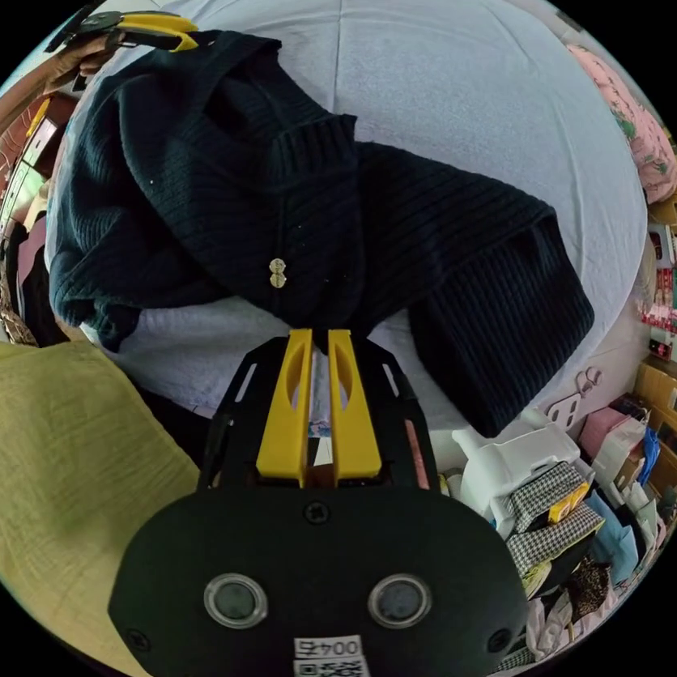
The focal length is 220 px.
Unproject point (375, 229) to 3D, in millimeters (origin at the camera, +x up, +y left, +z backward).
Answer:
(74, -26, -142)

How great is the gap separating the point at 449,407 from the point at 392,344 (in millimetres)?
86

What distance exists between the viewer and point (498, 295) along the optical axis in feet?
0.51

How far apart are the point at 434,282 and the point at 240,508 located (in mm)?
158

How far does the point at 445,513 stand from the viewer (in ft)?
0.14

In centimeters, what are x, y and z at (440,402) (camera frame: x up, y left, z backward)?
(-5.9, -9.6, -19.5)

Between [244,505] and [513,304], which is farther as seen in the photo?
[513,304]

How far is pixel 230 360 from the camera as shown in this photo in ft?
0.64

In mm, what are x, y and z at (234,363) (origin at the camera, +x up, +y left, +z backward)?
(-23, 97, -196)

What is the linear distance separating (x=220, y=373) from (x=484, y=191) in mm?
265

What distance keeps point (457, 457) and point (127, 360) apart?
64.74 inches

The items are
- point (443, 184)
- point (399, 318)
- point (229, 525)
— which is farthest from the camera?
point (399, 318)

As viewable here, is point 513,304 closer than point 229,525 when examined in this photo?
No

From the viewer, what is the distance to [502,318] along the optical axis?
6.20 inches

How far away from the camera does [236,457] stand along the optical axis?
0.194 ft

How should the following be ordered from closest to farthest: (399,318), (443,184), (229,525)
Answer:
1. (229,525)
2. (443,184)
3. (399,318)

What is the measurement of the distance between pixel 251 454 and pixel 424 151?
241mm

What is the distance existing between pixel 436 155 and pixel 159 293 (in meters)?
0.26

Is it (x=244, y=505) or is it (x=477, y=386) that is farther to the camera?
(x=477, y=386)

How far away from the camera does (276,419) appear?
72 mm

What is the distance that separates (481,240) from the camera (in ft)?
0.41

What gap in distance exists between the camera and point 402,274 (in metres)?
0.15

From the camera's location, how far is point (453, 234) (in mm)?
130
